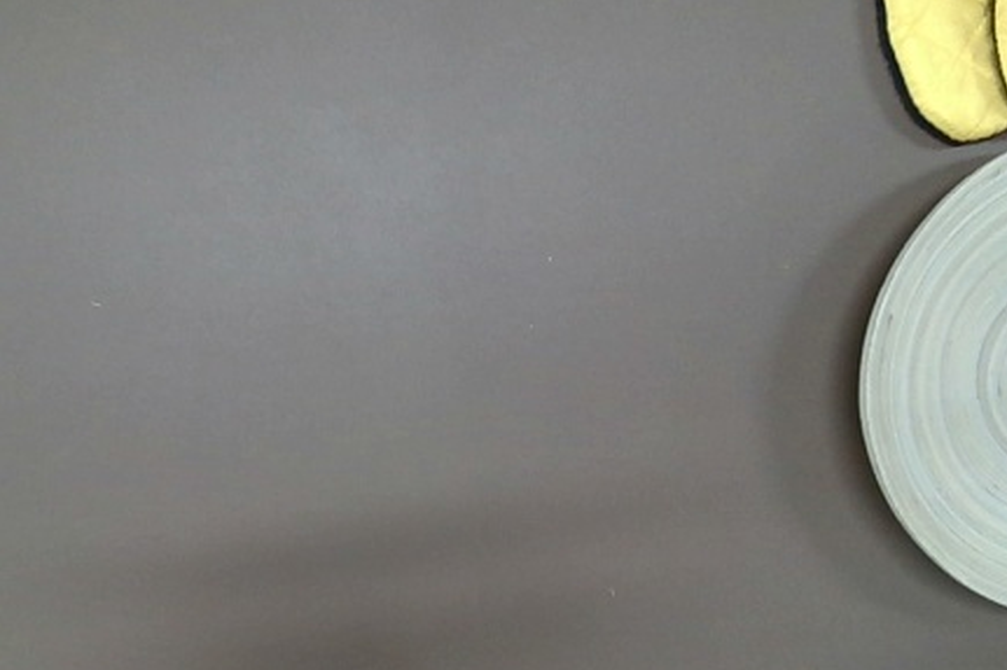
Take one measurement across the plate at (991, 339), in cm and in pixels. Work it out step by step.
Real size ≈ 26.5 cm
Opposite edges: (989, 162), (989, 596)
Size in the image = 596 − 162 = 434 px
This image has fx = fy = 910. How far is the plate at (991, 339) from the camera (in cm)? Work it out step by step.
Distance from the camera = focal length × real size ÷ size in the image = 910 × 26.5 ÷ 434 = 55.6 cm
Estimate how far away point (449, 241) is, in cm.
55.3
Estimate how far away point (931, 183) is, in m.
0.553
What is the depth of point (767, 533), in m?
0.571
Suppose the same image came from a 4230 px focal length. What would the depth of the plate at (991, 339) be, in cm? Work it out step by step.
Distance from the camera = focal length × real size ÷ size in the image = 4230 × 26.5 ÷ 434 = 258.3 cm
